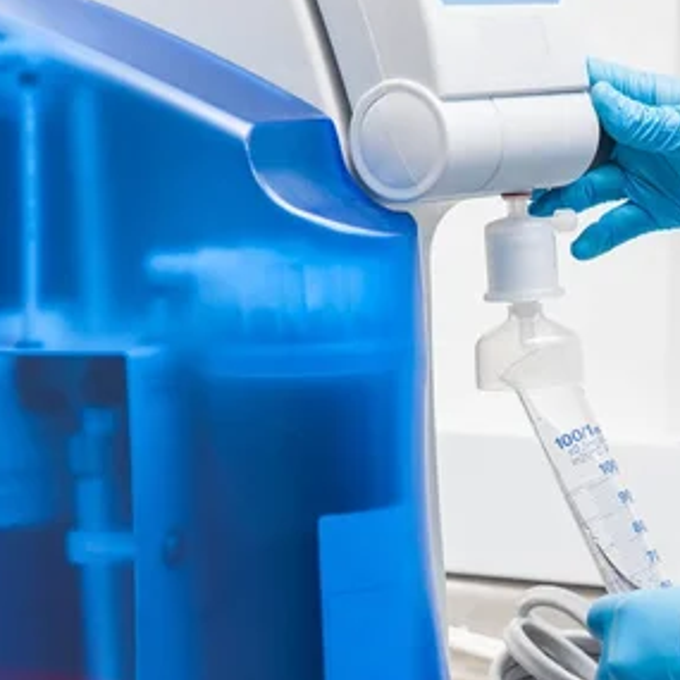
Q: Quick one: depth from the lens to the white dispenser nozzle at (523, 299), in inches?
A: Somewhere near 50.5 in.
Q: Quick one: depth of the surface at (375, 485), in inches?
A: Somewhere near 48.3 in.
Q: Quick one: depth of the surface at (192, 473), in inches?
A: Somewhere near 47.6 in.
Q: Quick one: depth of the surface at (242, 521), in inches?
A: Somewhere near 47.6 in.
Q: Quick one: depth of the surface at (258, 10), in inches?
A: Somewhere near 47.5 in.
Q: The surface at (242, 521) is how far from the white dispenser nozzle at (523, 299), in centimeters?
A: I get 17.2 cm.
